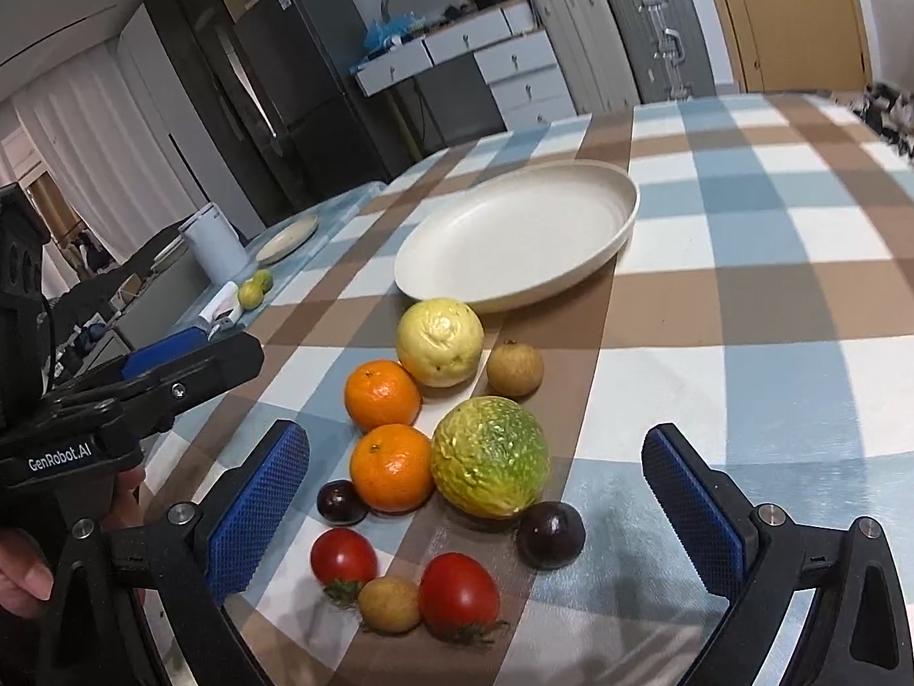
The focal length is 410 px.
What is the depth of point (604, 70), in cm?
148.4
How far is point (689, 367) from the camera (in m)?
0.176
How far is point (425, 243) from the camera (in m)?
0.361
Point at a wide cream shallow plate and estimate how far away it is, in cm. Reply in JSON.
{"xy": [527, 234], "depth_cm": 32.8}
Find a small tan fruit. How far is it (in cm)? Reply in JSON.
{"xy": [516, 366], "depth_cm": 19.4}
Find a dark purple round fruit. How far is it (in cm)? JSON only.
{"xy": [549, 540], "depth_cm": 12.5}
